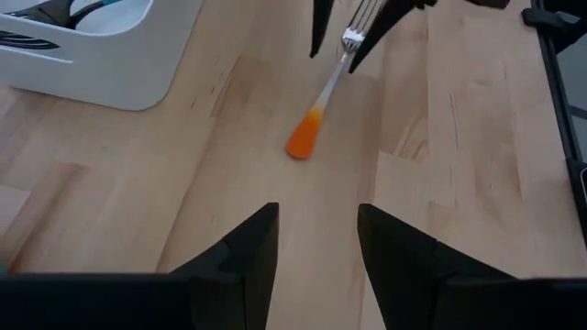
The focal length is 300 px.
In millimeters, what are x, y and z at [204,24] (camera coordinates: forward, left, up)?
(277, 85, 135)

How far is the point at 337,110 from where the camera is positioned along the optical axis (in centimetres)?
26.5

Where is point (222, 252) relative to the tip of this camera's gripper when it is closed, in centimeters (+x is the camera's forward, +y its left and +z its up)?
(-4.2, 2.7, 0.0)

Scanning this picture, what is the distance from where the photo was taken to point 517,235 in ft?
0.816

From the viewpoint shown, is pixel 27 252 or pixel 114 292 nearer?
pixel 114 292

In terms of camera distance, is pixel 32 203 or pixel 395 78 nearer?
pixel 32 203

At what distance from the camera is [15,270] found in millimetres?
174

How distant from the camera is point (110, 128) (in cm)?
21.9

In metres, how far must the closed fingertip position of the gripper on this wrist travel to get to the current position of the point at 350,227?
0.121

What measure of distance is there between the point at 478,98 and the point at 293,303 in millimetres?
274

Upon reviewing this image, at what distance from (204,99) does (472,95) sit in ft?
0.874

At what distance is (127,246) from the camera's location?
0.625ft

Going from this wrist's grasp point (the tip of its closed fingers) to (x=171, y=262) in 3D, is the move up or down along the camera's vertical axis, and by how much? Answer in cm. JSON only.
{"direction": "down", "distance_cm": 4.2}

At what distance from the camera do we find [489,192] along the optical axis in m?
0.261

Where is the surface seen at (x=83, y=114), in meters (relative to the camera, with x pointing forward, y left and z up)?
(0.220, 0.159, 0.041)

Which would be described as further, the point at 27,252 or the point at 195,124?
the point at 195,124

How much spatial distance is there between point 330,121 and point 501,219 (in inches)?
6.64

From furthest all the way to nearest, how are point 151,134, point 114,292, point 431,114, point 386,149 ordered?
point 431,114
point 386,149
point 151,134
point 114,292

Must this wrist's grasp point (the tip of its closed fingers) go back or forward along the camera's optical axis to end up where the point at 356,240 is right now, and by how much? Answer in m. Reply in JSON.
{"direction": "forward", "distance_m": 0.111}

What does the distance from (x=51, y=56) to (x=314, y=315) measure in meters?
0.228

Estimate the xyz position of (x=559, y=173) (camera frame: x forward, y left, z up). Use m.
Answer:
(0.285, -0.255, -0.005)

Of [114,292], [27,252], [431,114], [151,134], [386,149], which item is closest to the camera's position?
[114,292]

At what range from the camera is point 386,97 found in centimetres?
28.2

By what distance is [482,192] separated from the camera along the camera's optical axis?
0.259 metres

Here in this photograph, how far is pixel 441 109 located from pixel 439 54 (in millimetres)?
75

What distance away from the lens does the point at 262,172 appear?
228 millimetres

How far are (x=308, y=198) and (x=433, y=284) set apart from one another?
0.551 ft
